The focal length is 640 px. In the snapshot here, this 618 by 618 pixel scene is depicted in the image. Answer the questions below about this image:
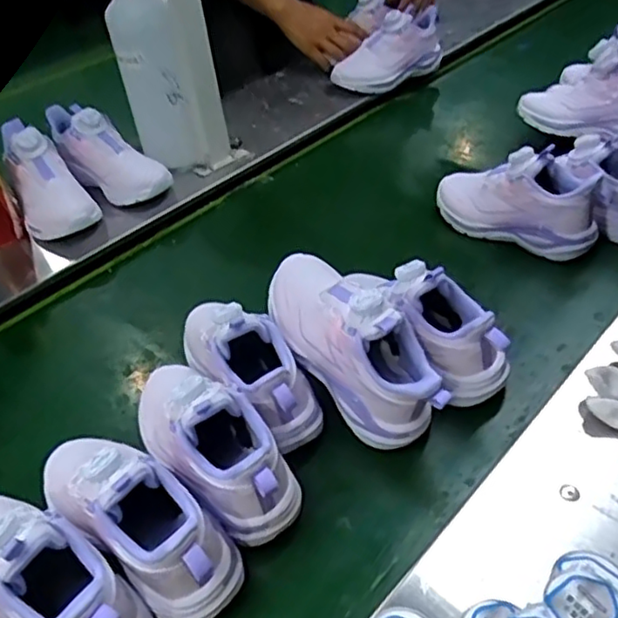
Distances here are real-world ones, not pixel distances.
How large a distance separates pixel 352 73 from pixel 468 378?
71.0 cm

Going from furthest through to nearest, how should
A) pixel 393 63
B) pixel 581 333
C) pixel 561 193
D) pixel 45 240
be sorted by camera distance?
pixel 393 63
pixel 45 240
pixel 561 193
pixel 581 333

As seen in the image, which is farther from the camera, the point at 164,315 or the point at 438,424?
the point at 164,315

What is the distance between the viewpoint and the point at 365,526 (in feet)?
1.642

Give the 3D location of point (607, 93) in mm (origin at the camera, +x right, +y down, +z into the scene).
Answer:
(401, -289, 847)

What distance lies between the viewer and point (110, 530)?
1.452 ft

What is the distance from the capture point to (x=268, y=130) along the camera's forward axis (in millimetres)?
1034

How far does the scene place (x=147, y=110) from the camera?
90.7 cm

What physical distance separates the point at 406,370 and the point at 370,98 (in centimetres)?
68.9

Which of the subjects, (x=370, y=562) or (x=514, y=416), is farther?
(x=514, y=416)

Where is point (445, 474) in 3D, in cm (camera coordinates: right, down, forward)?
(11.6, 14.0, 53.9)

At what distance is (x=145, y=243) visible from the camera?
2.810 feet

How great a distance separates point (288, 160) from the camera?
3.289ft

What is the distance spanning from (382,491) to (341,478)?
1.49 inches

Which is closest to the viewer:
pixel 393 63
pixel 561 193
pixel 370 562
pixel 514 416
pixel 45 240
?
pixel 370 562

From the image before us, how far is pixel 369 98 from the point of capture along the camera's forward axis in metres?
1.111

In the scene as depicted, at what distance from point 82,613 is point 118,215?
0.593 metres

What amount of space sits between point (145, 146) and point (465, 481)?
0.682 metres

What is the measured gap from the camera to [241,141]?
39.69 inches

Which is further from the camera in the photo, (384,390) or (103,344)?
(103,344)

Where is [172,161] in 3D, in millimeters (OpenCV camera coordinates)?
(-204, -220, 952)

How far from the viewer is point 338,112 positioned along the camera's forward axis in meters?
1.068

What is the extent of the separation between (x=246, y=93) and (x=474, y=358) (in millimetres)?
773
